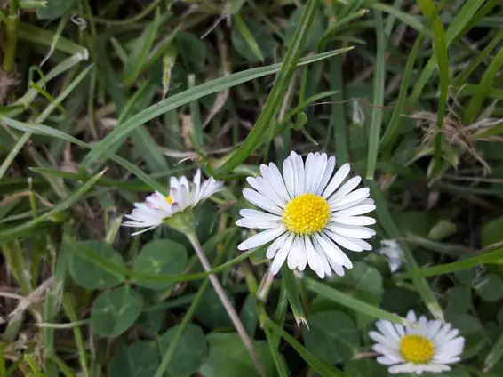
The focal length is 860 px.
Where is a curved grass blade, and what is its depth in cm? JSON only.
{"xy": [188, 99], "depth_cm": 14.8}
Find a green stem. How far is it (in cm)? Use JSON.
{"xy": [229, 308], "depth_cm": 15.1}
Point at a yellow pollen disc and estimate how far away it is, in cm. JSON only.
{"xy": [307, 214], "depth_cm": 14.3}
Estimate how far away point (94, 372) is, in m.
0.16
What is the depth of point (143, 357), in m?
0.16
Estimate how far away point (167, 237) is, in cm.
16.5
